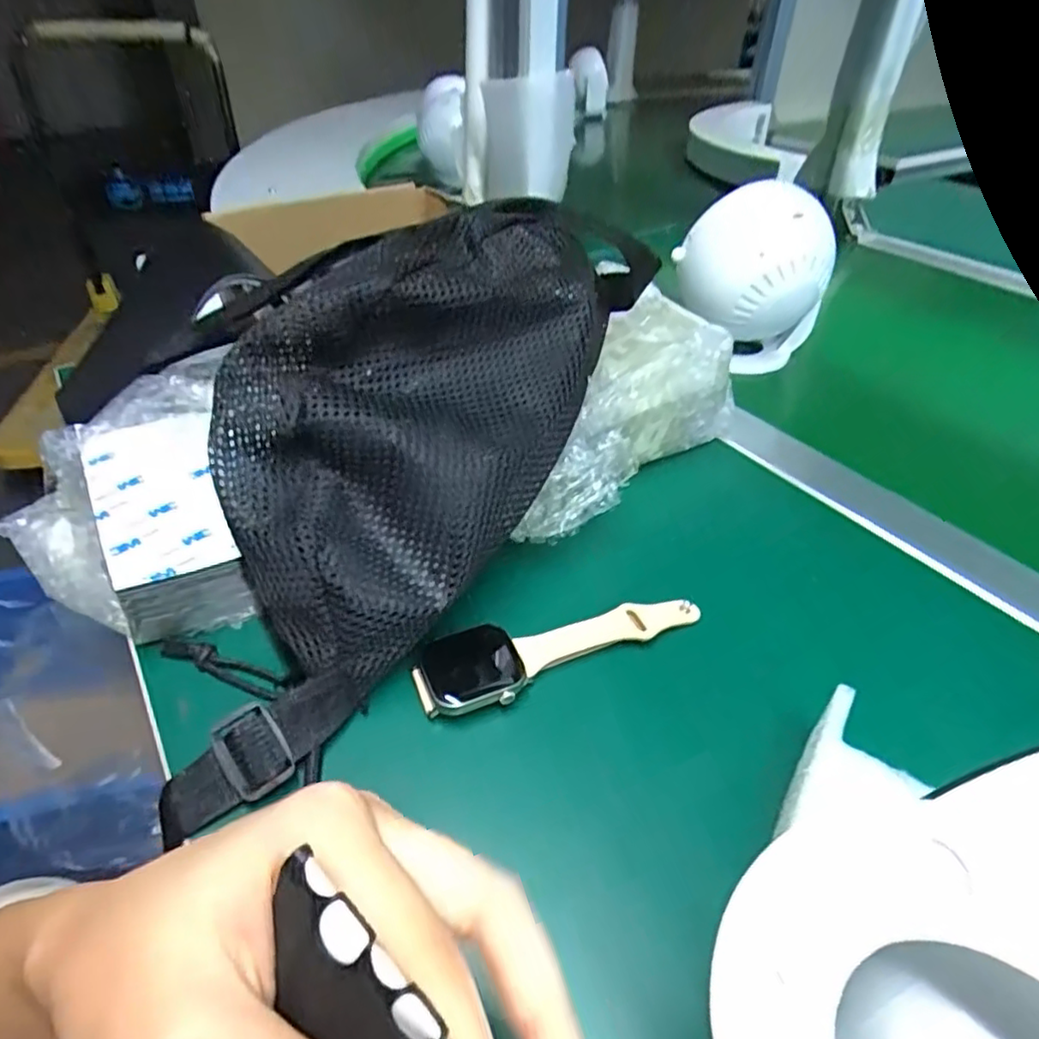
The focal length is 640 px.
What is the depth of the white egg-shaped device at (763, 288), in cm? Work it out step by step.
Edge pixels: (757, 180), (757, 374)
Physical span ≈ 14.4 cm
Span in pixels = 374 - 180 = 194 px
Depth = focal length * physical span / span in pixels = 640 * 14.4 / 194 = 47.5 cm
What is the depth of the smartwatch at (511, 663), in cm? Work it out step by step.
Edge pixels: (414, 684), (700, 618)
Physical span ≈ 12.9 cm
Span in pixels = sqrt((700 - 414)^2 + (684 - 618)^2) = 294 px
Depth = focal length * physical span / span in pixels = 640 * 12.9 / 294 = 28.1 cm
